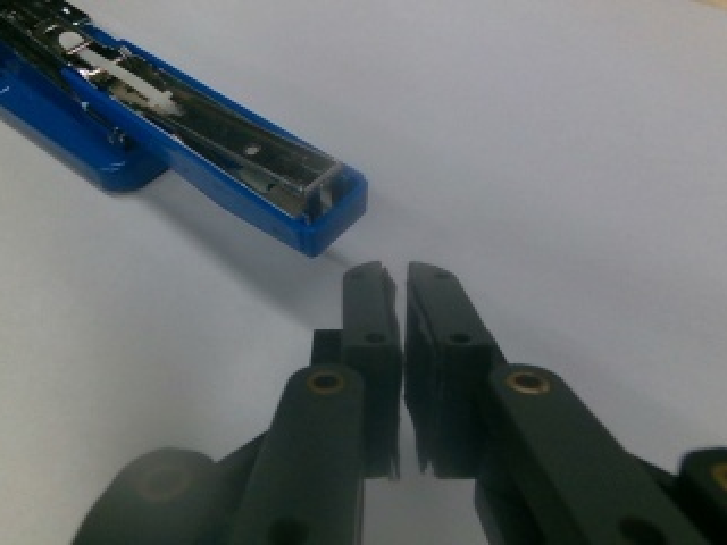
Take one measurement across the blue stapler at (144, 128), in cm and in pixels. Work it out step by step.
Real span ~ 4.6 cm
Edges: (109, 189), (178, 71)
Apparent span = sqrt((178 - 109)**2 + (189 - 71)**2) = 137 px
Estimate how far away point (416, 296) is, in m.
0.09
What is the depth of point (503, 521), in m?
0.06
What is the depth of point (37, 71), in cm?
18.5
